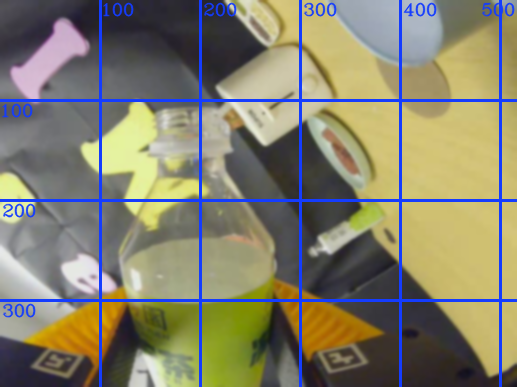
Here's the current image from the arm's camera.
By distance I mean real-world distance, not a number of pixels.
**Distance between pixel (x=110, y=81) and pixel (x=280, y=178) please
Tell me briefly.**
approx 579mm

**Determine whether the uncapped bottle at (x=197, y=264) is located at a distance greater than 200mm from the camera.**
No.

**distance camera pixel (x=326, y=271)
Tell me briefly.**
1052mm or so.

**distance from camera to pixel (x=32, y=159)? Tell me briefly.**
Estimated at 699mm.

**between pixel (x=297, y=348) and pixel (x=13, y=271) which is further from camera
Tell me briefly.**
Pixel (x=13, y=271) is more distant.

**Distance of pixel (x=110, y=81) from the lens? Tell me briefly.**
Pixel (x=110, y=81) sits about 649mm away.

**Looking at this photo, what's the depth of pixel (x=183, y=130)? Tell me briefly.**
Depth: 95mm.

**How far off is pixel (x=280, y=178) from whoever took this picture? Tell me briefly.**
Estimated at 842mm.

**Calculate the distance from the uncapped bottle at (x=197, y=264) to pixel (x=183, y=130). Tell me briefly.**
approx 53mm

